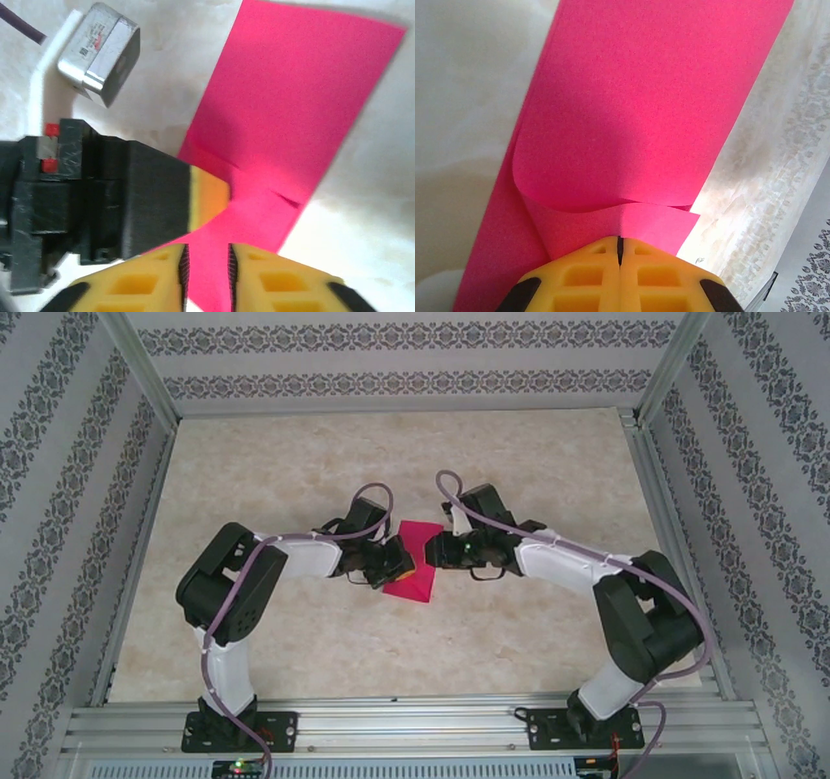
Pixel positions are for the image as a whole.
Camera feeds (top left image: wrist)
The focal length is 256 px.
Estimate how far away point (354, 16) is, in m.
0.13
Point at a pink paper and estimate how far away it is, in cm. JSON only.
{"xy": [291, 97], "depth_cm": 14.6}
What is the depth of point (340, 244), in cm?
13.2
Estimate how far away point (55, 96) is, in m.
0.13
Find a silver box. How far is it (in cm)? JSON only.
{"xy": [100, 52], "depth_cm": 12.8}
